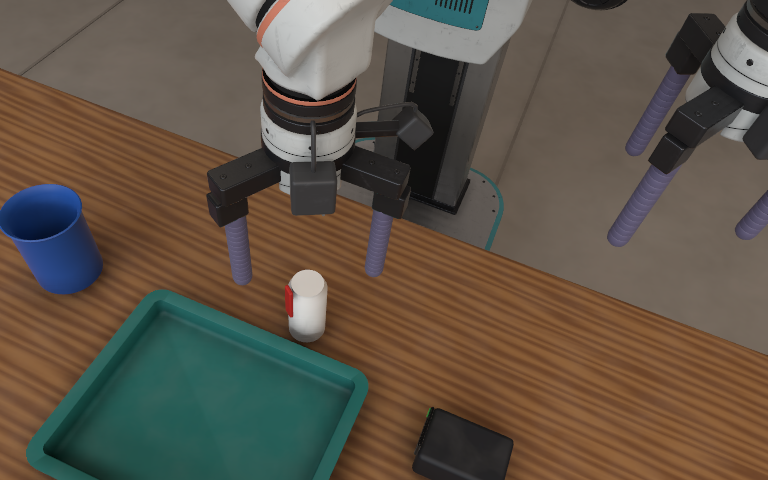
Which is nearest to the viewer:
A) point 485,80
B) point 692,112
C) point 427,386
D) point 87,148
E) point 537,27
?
point 692,112

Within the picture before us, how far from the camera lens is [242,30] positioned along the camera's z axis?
2443 millimetres

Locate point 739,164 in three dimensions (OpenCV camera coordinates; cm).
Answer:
(133.8, -28.4, 226.2)

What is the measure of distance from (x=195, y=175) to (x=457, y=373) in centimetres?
46.4

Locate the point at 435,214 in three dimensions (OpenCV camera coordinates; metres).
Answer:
(0.137, -0.068, 1.595)

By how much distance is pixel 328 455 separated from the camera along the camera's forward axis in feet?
2.012

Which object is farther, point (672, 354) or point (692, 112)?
point (672, 354)

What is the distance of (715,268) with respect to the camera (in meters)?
1.930

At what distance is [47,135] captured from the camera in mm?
884

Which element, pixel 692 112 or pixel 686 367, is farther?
pixel 686 367

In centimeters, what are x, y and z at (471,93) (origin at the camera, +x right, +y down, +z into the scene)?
(19.2, -32.1, 131.6)

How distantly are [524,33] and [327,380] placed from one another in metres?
2.343

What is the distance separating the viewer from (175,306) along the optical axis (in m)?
0.701

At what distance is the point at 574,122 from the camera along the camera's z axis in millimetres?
2310

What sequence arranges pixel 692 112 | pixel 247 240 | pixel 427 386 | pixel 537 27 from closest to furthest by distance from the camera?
pixel 692 112
pixel 247 240
pixel 427 386
pixel 537 27

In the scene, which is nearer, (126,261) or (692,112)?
(692,112)

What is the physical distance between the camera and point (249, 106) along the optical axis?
2.164m

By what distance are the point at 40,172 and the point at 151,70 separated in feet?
5.039

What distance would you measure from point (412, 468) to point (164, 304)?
341 millimetres

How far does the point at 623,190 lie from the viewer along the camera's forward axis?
2.106 metres

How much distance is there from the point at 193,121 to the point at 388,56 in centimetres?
101.3

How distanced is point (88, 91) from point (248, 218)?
162.7 cm

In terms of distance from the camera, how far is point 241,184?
41.7cm
